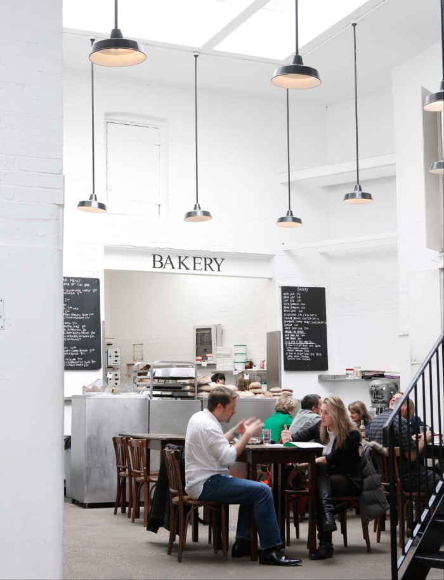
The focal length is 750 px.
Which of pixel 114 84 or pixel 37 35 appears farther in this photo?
pixel 114 84

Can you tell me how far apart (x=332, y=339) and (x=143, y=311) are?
14.5 ft

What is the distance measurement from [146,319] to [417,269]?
653 cm

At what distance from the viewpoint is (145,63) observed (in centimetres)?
1076

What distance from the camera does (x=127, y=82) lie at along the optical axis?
11.2 m

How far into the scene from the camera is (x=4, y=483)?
3.99m

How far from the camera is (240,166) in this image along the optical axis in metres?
11.9

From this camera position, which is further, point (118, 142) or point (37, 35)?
point (118, 142)

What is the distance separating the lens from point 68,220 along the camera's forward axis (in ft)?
34.6

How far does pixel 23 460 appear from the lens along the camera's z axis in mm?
4047

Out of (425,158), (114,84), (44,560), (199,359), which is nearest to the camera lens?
(44,560)

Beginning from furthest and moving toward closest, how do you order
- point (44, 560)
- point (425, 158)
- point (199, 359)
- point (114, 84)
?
point (199, 359)
point (114, 84)
point (425, 158)
point (44, 560)

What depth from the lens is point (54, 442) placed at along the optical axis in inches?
163

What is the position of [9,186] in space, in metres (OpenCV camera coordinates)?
(-1.18, -0.58, 4.16)

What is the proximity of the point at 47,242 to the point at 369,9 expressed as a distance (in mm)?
6608

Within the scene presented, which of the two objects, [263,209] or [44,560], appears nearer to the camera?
[44,560]

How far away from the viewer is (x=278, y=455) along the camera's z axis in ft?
18.5

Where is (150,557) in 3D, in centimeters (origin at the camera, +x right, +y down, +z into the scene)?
(-55, 203, 569)

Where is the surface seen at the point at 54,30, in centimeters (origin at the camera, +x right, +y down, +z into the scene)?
(-96, -150, 433)

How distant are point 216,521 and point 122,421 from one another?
3.10m

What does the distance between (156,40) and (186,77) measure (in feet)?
4.08

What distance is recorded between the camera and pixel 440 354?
974 centimetres

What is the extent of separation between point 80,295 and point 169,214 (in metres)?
1.85
